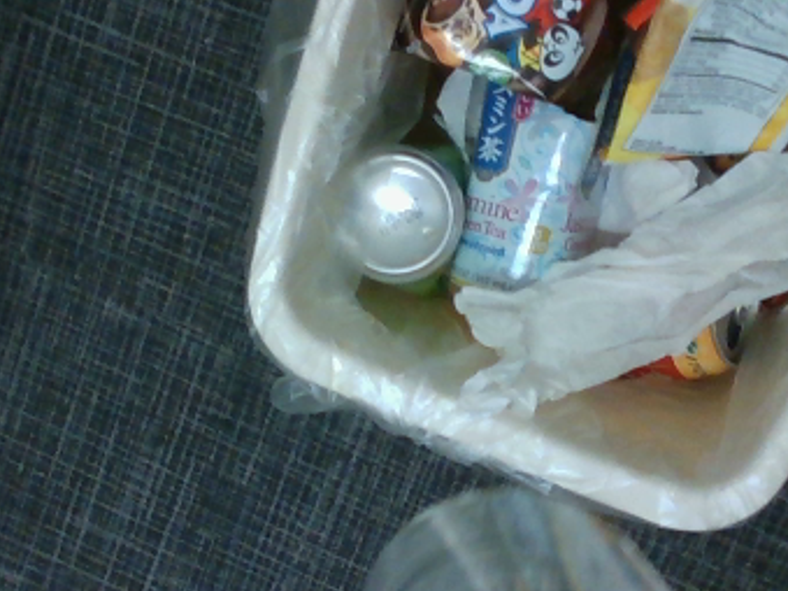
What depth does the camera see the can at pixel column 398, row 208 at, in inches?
22 in
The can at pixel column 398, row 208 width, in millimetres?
54 mm
